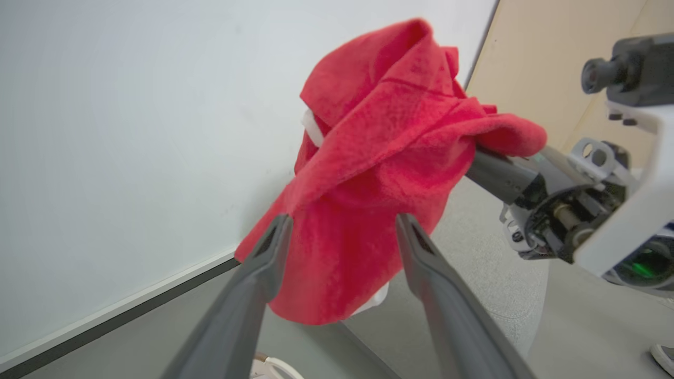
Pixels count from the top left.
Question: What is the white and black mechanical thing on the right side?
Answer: It looks like part of another robot arm with its gripper.

Question: Of the surface at (55, 147) and the surface at (308, 20), which has the smaller depth?
Answer: the surface at (55, 147)

Question: Could you check if the hanging fabric at pixel (368, 184) is closer to the camera than 20 cm?
Answer: yes

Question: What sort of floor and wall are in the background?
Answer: There is a plain grey floor and a smooth, pale wall with a dark strip along its base.

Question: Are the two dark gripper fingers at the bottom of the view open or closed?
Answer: Open, with a gap between them

Question: Tell me the distance between the camera and the surface at (485, 121). (in centimetres)
Answer: 12.4 cm

